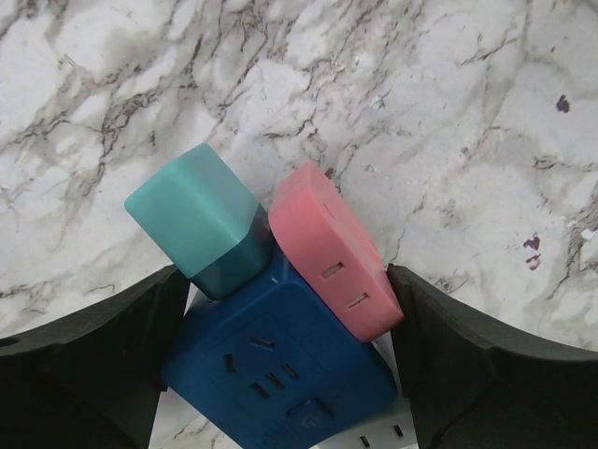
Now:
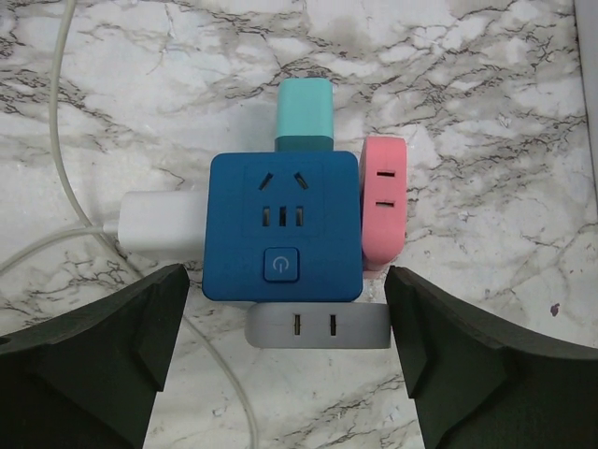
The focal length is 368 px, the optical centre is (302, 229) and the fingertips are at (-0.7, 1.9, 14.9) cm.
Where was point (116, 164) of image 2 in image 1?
[59, 314]
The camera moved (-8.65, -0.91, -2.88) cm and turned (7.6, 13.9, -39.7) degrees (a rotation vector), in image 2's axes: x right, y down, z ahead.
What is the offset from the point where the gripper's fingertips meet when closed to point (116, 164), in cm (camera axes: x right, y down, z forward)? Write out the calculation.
Same point in image 1: (59, 314)
Lens distortion: small
Corrected for the turn = (59, 314) rotated by (-7.6, -13.9, 39.7) degrees = (-111, 133)
Shift in x = -111 - 116 = -227 px
Pixels from centre = -111 - 302 = -413 px
Depth = (focal length * move right - pixels from centre * move ahead) / shift = (368 * (-8.65) - (-413) * (-2.88)) / (-227) = (-3183.2 - 1189.44) / (-227) = -4372.64 / (-227) = 19.3 cm
Right of the camera = (x - centre x) * depth / focal length = (116 - 302) * 19.3 / 368 = -9.8 cm
Down from the camera = (y - centre y) * depth / focal length = (164 - 229) * 19.3 / 368 = -3.4 cm
From the fingertips = (right, down, depth) - fingertips = (-9.8, -3.4, 19.3) - (-0.7, 1.9, 14.9) = (-9.1, -5.3, 4.4) cm
If I closed now, would that point be between the fingertips? no
